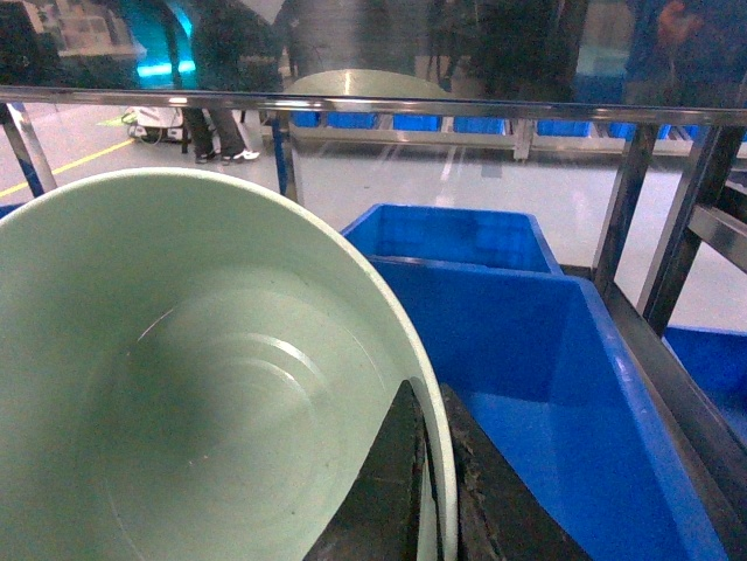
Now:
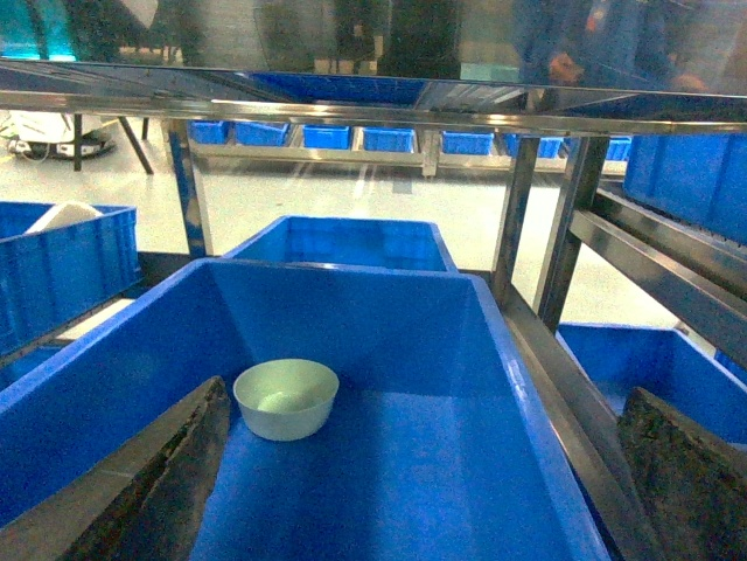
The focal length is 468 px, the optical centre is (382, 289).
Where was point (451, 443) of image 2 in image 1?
[548, 452]
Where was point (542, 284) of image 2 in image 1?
[650, 283]
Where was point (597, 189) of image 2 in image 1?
[725, 182]
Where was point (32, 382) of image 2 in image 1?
hidden
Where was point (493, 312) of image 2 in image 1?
[604, 320]
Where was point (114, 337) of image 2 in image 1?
hidden
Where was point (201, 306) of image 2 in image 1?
hidden
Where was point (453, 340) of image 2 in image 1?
[555, 345]
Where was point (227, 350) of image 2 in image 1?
hidden
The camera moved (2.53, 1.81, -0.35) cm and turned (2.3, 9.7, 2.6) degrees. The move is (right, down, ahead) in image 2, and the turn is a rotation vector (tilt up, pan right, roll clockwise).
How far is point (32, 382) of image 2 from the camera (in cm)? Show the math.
Same point in image 1: hidden, so can't triangulate
Estimated depth ~ 31.5 cm
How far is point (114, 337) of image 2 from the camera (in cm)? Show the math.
Same point in image 1: hidden, so can't triangulate
Estimated depth ~ 39.5 cm
